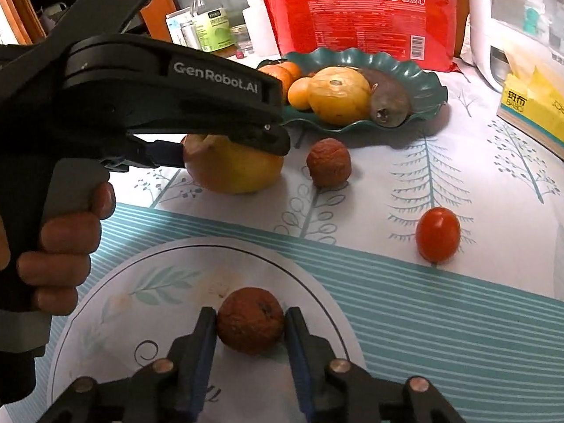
<question>If the tomato located at (438, 232) were knocked straight sideways toward the closer of the photo's left and right edges, which edge would it head for, left or right?</question>
<answer>right</answer>
<question>If you packed items into a bag while scanning the picture left to right, would the apple go in after the tomato located at (438, 232)?</question>
<answer>no</answer>
<question>If the small rough red fruit located at (250, 318) and the apple were slid sideways until both sat on one line of sight from the camera, which would be hidden behind the other, the small rough red fruit located at (250, 318) or the apple?</question>
<answer>the apple</answer>
<question>Measuring in pixels up from the bottom edge of the photo, is the apple at a greater height than the small rough red fruit located at (250, 318)?</question>
<answer>yes</answer>
<question>Raising the minimum range of a depth filter until one of the apple or the small rough red fruit located at (250, 318) is dropped, which goes first?</question>
<answer>the small rough red fruit</answer>
